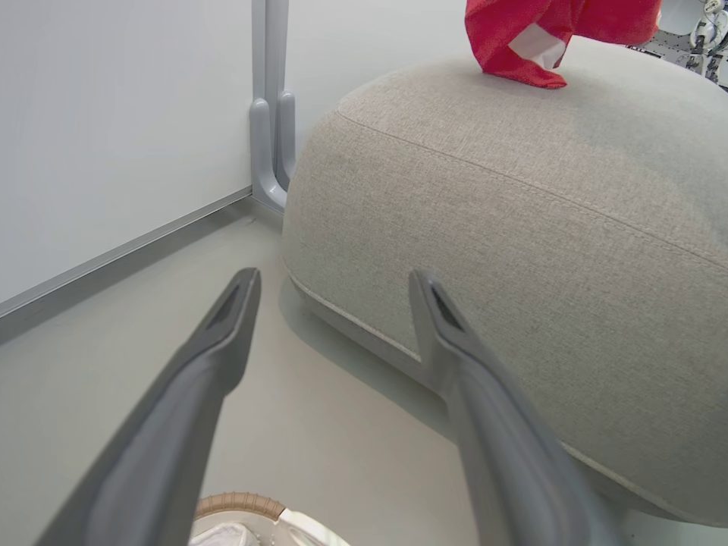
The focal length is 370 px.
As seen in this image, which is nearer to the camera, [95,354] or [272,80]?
[95,354]

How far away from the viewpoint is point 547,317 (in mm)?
316

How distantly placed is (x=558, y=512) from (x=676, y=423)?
343 mm

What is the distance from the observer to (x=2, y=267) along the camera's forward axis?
1.246 ft

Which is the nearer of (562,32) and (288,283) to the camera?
(562,32)

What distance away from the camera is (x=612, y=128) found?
1.153 feet

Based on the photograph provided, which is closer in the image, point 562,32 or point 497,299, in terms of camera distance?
point 497,299

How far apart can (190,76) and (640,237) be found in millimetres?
536

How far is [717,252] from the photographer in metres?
0.28

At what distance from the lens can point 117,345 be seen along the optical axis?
47.3 centimetres

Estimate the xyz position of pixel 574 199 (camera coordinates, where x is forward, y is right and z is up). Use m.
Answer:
(0.298, 0.162, 0.057)

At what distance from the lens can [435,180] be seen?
32.6cm

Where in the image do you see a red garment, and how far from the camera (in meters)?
(520, 33), 0.377 meters

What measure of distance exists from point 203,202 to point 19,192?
26.8cm

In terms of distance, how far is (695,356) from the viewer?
28.3 centimetres

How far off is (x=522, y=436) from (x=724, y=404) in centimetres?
33.1

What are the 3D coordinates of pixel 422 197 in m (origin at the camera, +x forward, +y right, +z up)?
(0.330, 0.052, 0.067)

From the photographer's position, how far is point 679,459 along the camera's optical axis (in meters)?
0.32
